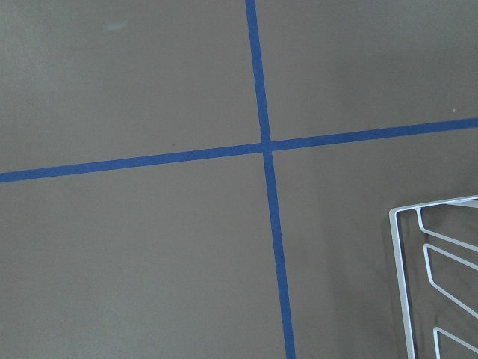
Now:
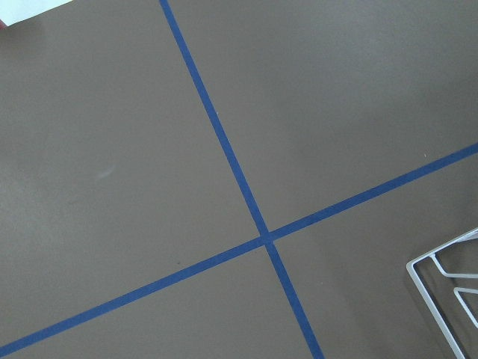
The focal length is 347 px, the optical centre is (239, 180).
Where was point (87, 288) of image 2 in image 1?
[76, 143]
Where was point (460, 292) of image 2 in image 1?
[428, 248]
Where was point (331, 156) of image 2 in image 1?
[360, 82]
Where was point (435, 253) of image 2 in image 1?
[422, 207]
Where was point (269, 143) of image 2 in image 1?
[301, 48]
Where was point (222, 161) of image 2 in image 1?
[245, 52]
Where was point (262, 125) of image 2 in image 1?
[300, 24]
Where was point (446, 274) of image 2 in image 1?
[423, 229]
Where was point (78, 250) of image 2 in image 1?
[73, 103]
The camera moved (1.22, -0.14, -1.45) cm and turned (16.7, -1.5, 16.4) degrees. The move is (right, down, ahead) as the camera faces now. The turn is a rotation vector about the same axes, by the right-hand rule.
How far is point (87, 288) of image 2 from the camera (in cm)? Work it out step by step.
In image 1: (76, 143)
Lens distortion: small
With the camera's turn undone = (76, 143) rotated by (-16.7, 1.5, -16.4) degrees = (93, 291)
Parallax in x = 93 - 87 = 6 px, too small to triangulate
Estimated depth ≈ 37.4 cm
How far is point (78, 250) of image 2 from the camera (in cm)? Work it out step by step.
In image 1: (73, 103)
Lens distortion: small
With the camera's turn undone = (73, 103) rotated by (-16.7, 1.5, -16.4) degrees = (84, 252)
Parallax in x = 84 - 78 = 6 px, too small to triangulate
Estimated depth ≈ 38.5 cm
